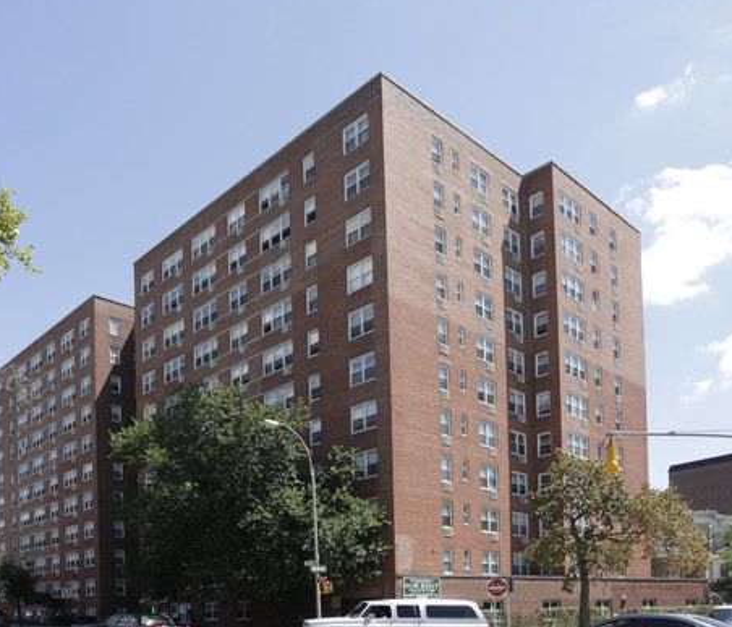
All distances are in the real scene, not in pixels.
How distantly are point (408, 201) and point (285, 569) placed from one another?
19853 mm

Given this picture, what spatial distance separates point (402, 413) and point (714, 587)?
42.8 meters

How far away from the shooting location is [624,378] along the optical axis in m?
63.0

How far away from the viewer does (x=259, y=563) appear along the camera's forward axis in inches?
1690

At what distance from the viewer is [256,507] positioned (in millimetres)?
42636

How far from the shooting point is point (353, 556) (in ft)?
139

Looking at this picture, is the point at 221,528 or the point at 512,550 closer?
the point at 221,528

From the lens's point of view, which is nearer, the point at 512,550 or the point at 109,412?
the point at 512,550

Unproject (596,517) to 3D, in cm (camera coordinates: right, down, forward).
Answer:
(1108, 982, 4424)

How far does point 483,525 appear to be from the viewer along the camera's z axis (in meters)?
49.6

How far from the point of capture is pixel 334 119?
168 feet

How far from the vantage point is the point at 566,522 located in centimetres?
4555

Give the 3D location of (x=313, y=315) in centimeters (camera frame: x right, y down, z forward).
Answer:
(-297, 9, 5064)

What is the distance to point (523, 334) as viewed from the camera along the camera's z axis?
56418mm

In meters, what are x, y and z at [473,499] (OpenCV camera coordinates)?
(5.76, 10.01, 49.00)

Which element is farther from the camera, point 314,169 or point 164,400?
point 164,400

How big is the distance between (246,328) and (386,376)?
47.8 ft

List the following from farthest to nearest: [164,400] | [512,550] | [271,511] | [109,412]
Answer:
[109,412] → [164,400] → [512,550] → [271,511]

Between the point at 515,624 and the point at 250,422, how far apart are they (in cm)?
1697

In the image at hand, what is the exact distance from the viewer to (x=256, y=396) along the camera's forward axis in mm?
54457

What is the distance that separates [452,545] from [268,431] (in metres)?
11.1

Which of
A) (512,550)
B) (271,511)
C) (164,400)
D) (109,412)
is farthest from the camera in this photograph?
(109,412)

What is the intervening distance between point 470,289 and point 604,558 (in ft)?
53.6
